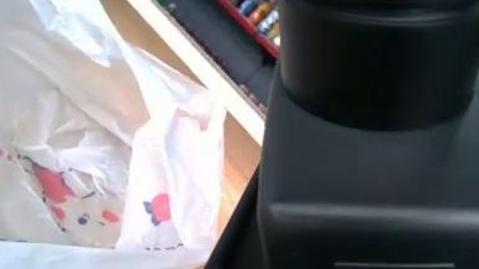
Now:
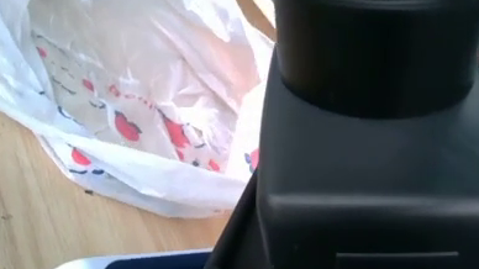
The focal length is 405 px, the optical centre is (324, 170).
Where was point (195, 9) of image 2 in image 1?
[60, 28]
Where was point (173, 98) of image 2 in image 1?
[48, 138]
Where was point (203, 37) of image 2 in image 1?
[76, 63]
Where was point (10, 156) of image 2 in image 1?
out of view
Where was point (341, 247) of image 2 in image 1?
on the gripper
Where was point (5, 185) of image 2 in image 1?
out of view
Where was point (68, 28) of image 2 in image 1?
out of view
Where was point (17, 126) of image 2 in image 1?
out of view
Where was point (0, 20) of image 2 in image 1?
out of view
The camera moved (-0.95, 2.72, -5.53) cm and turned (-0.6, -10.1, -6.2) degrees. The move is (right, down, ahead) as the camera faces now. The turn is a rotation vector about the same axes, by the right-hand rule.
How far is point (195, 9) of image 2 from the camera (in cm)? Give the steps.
Match in image 1: (60, 28)
Lens distortion: small
Without the rotation = (60, 28) rotated by (0.6, 10.1, 6.2) degrees = (166, 14)
Parallax in x = 166 - 195 = -29 px
Pixels from centre = 166 - 324 = -158 px
Depth = (focal length · move right - pixels from centre · move ahead) / parallax = (405 · (-0.95) - (-158) · (-5.53)) / (-29) = (-384.75 - 873.74) / (-29) = -1258.49 / (-29) = 43.4 cm
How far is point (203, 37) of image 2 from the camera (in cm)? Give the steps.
Match in image 1: (76, 63)
Lens distortion: small
Without the rotation = (76, 63) rotated by (0.6, 10.1, 6.2) degrees = (176, 47)
Parallax in x = 176 - 203 = -27 px
Pixels from centre = 176 - 324 = -148 px
Depth = (focal length · move right - pixels from centre · move ahead) / parallax = (405 · (-0.95) - (-148) · (-5.53)) / (-27) = (-384.75 - 818.44) / (-27) = -1203.19 / (-27) = 44.6 cm
